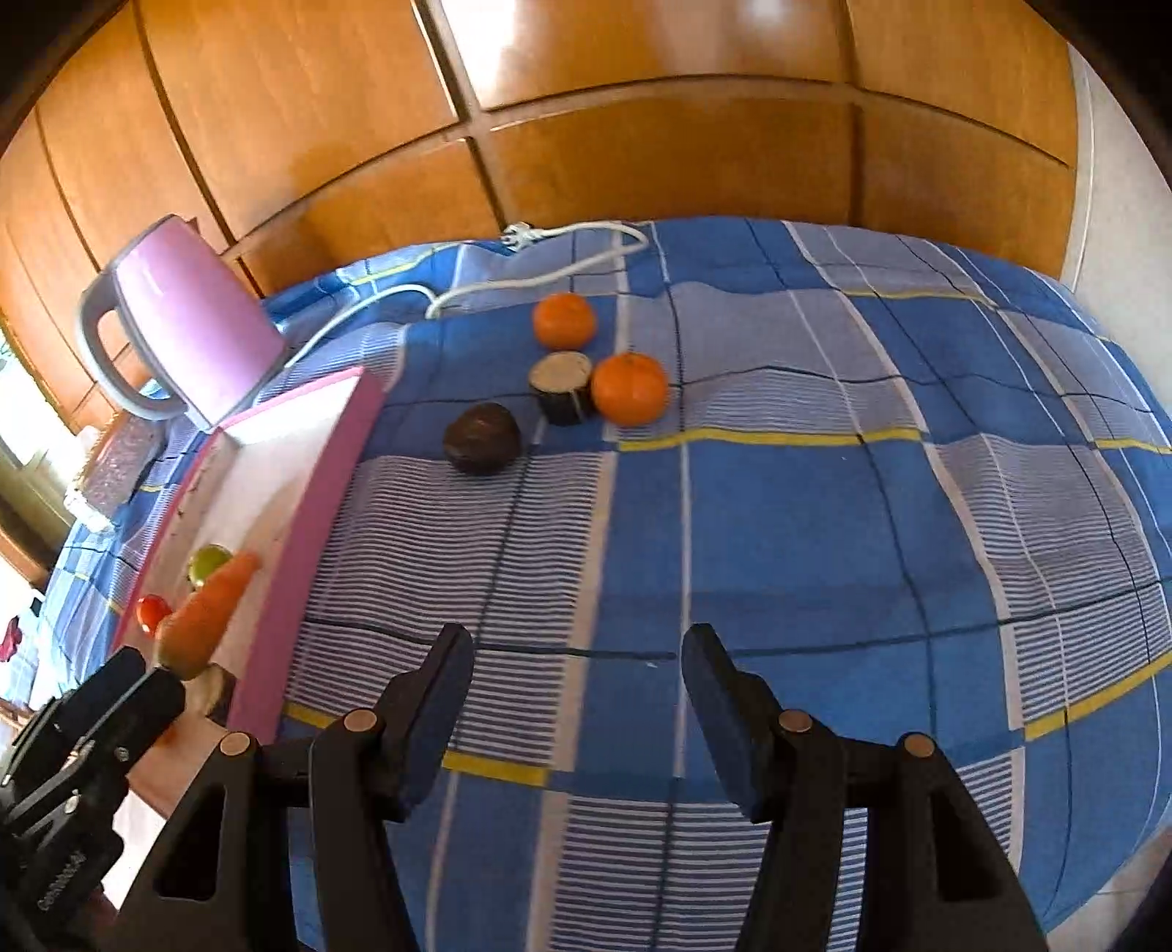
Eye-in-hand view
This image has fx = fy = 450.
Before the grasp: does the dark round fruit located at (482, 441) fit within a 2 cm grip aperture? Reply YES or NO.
NO.
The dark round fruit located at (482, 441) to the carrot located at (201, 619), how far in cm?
17.1
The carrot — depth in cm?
15.8
